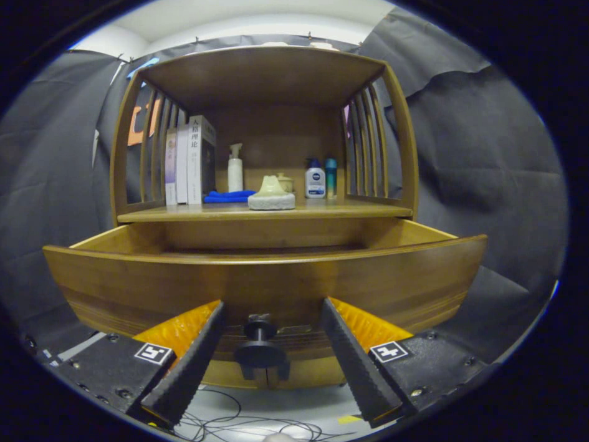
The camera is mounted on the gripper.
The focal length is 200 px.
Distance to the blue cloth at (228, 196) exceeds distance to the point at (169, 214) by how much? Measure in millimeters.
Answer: 205 mm
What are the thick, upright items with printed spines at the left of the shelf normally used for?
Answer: Reading
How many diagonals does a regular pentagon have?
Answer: Five
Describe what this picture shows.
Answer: A two-fingered gripper is in front of a wooden cabinet with an open drawer, and books, bottles and a blue cloth sit on the shelf above it.
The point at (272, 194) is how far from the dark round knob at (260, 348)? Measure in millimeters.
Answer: 241 mm
